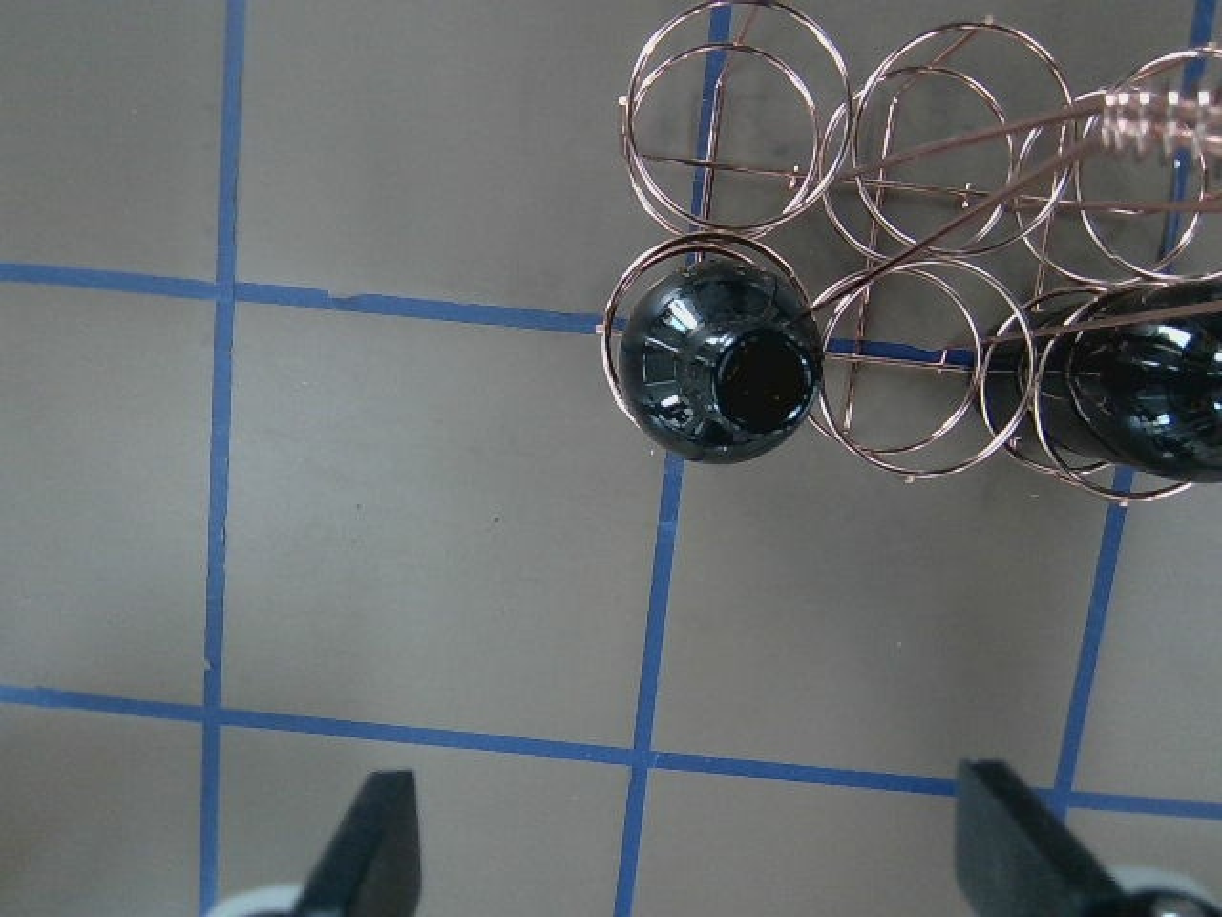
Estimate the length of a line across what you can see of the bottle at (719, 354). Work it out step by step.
Actual size ≈ 7.0 cm
Edges: (719, 260), (719, 461)
Size in the image = 461 - 260 = 201 px
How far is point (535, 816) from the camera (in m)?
0.508
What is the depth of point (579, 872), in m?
0.513
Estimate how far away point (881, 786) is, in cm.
50.1
